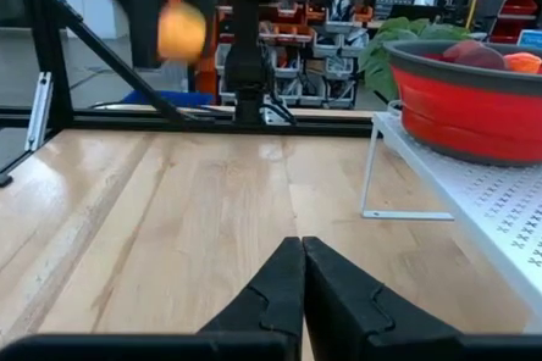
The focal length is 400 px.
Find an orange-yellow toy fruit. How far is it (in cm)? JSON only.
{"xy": [523, 61], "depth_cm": 34.5}
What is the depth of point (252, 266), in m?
0.416
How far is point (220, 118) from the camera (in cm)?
80.8
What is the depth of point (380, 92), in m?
0.626
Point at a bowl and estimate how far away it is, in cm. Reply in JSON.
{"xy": [501, 117], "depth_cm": 29.0}
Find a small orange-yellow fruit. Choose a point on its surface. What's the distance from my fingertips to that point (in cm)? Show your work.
Where the fingertips would meet: pixel (299, 252), depth: about 10.9 cm
Small orange-yellow fruit: pixel (181, 18), depth: about 24.2 cm
Forward = object depth - fingertip depth = 24.2 - 10.9 = 13.3 cm
Right of the fingertips: about -6.0 cm
Down from the fingertips: about -12.1 cm
Straight-line distance = sqrt(forward^2 + right^2 + down^2) = sqrt(13.3^2 + (-6.0)^2 + (-12.1)^2) = 19.0 cm
